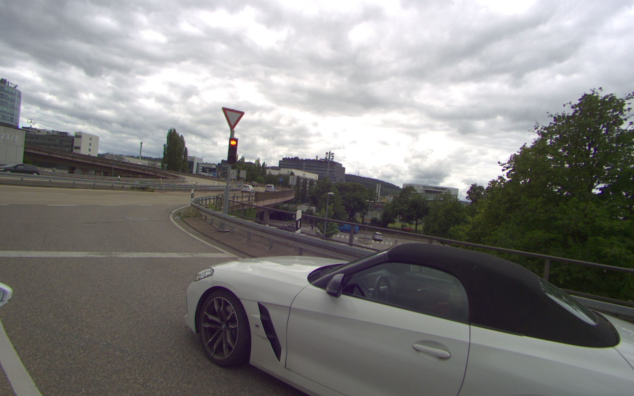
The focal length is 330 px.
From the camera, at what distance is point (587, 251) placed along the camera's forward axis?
12.2m

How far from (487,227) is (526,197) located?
10508 mm

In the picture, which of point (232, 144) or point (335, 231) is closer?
point (232, 144)

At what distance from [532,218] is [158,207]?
20.1 meters

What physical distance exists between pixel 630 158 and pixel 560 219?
13.9 feet

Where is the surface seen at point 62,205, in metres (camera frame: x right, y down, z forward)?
(-11.39, -0.06, 14.49)

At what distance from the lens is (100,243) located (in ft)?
24.8

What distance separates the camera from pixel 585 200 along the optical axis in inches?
568

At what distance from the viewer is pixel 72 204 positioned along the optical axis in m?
15.6

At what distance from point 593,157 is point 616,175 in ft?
3.63

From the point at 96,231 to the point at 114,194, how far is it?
20169 mm

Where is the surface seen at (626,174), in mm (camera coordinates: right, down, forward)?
(11734, -1194, 12393)

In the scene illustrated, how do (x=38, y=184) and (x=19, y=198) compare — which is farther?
(x=38, y=184)

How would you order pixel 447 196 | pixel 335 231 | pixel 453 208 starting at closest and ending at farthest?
pixel 335 231 < pixel 453 208 < pixel 447 196

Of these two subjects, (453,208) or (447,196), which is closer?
(453,208)

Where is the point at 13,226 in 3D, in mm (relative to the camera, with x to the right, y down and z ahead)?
(-7450, 467, 7955)

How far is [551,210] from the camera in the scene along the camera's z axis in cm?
1425

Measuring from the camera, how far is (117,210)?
15544mm

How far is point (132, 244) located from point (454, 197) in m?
59.4

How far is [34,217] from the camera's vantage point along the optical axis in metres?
9.91

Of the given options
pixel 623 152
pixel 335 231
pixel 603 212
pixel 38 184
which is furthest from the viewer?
pixel 335 231

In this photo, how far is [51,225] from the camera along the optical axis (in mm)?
8893

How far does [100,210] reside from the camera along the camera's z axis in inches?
566
